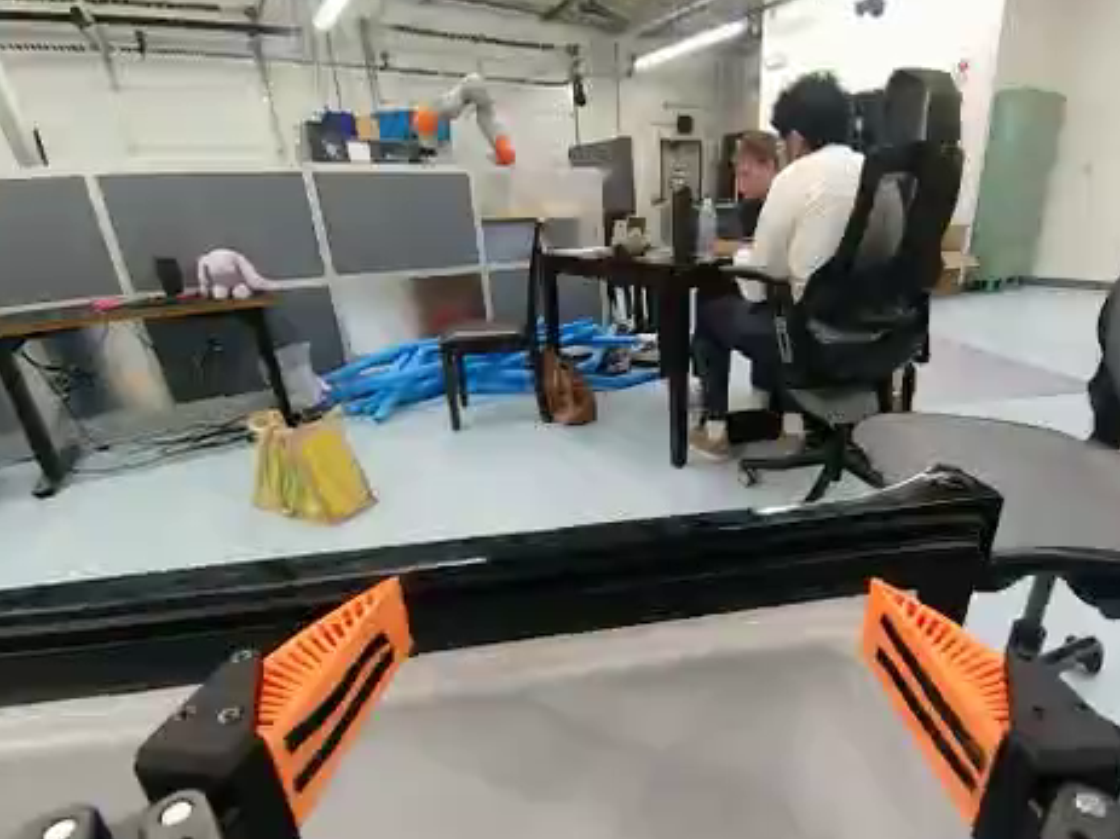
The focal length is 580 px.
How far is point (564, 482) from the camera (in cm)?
224.3
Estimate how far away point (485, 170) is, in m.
3.517
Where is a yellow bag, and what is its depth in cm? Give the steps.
Position in the image: (308, 467)
Edges: (257, 466), (359, 466)
Span in pixels = 359 - 257 = 102 px
Physical span ≈ 34.3 cm
Depth = focal length × physical span / span in pixels = 580 × 34.3 / 102 = 195.0 cm
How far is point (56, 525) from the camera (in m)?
2.043
